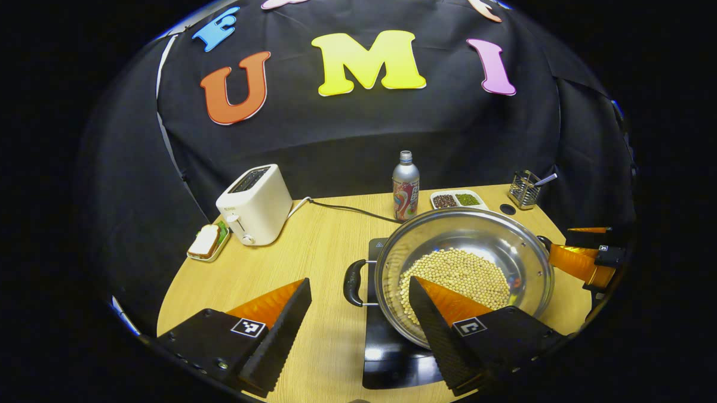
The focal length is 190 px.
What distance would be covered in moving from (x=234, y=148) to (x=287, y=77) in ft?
1.17

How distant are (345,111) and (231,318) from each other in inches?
24.38

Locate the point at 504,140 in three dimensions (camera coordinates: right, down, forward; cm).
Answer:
(54.0, -26.1, 52.5)

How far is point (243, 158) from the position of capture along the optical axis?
0.63 m

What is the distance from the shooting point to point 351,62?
442 mm

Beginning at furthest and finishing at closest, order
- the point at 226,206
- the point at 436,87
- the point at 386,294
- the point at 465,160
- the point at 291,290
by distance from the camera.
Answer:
the point at 465,160 > the point at 436,87 > the point at 226,206 > the point at 386,294 > the point at 291,290

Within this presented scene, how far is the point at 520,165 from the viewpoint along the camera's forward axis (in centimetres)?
56.8

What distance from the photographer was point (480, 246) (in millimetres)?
270

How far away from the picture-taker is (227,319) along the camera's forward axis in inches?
2.47

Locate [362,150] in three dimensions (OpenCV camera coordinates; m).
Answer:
(0.011, -0.191, 0.609)

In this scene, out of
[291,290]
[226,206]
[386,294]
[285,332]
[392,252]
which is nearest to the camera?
[285,332]

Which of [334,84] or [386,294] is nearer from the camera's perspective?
[386,294]

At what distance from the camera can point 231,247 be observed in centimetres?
45.7

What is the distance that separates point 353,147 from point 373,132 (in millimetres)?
89

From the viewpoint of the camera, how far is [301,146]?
1.994ft

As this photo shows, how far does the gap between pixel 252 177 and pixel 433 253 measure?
50.7 centimetres

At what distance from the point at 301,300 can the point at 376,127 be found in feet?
1.91

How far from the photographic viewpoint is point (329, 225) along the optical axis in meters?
0.49

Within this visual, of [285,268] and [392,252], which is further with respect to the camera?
[285,268]

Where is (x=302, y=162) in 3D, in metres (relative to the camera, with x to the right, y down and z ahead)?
(-0.195, -0.155, 0.638)

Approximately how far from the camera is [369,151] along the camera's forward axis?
24.07 inches

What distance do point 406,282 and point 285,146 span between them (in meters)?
0.60

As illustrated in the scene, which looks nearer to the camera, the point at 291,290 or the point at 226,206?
the point at 291,290
